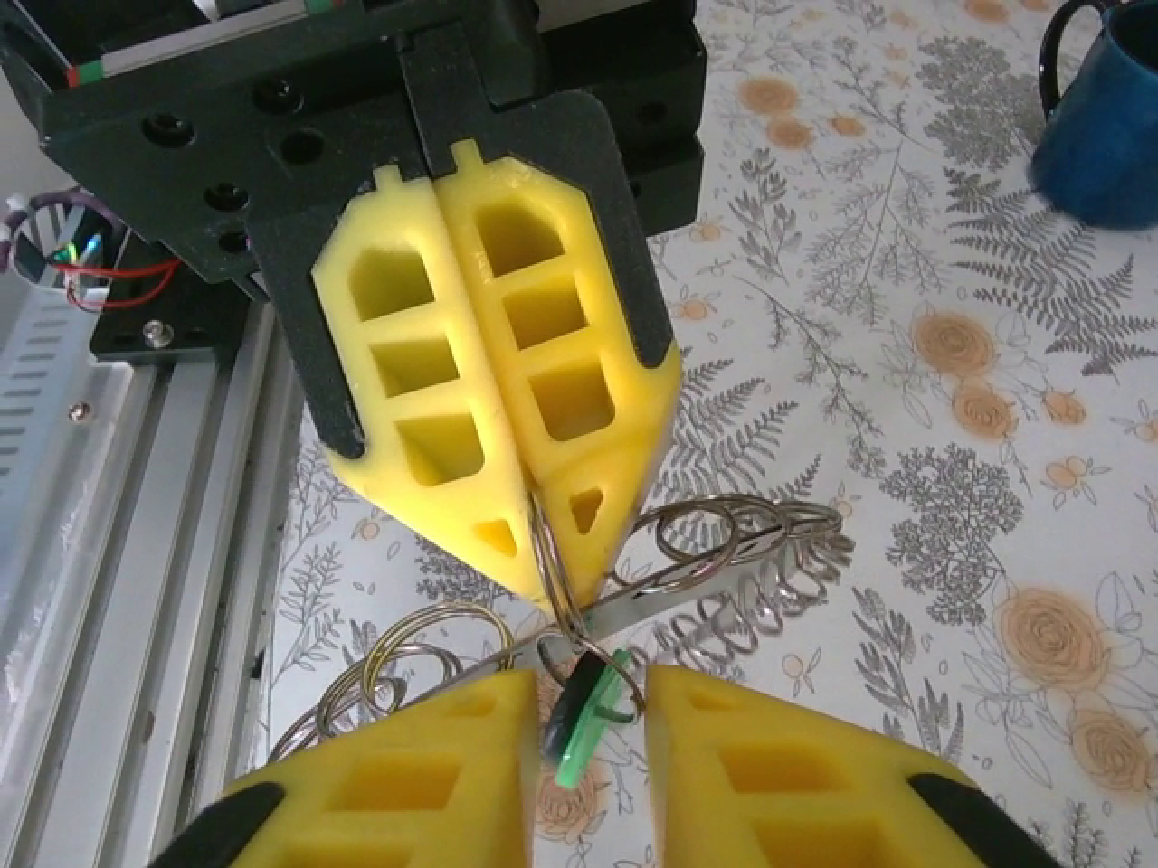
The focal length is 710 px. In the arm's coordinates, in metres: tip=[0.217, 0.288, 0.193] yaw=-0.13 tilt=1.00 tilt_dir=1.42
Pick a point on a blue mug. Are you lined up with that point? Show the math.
Blue mug: at (1095, 158)
Going straight down, the gripper lands at: (589, 729)
Gap right in the picture: about 0.274 m
Gap up in the picture: about 0.295 m
Picture right, in the arm's axes = (cos(yaw), sin(yaw)) = (cos(-0.13), sin(-0.13)) = (0.992, -0.130)
Picture up, in the arm's axes = (-sin(yaw), cos(yaw)) = (0.130, 0.992)
Move = gap right * picture right + gap up * picture up = 0.274 * (0.992, -0.130) + 0.295 * (0.130, 0.992) = (0.310, 0.257) m
New position = tip + move = (0.217, 0.288) + (0.310, 0.257) = (0.527, 0.545) m
Length of the move = sqrt(0.310^2 + 0.257^2) = 0.403 m
Lined up (within 0.02 m)? 0.403 >= 0.02, so no
